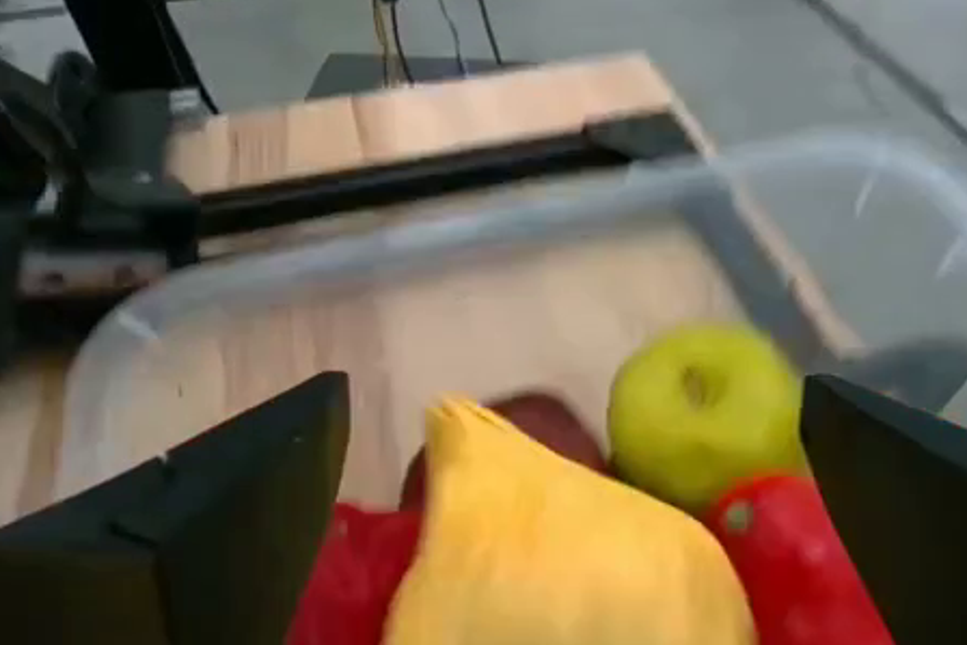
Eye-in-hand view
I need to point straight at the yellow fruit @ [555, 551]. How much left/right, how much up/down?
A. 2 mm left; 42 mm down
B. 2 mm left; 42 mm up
A
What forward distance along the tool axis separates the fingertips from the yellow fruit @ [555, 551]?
14 mm.
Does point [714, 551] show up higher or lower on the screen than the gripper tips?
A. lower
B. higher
A
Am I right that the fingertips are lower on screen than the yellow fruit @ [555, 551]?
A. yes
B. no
B
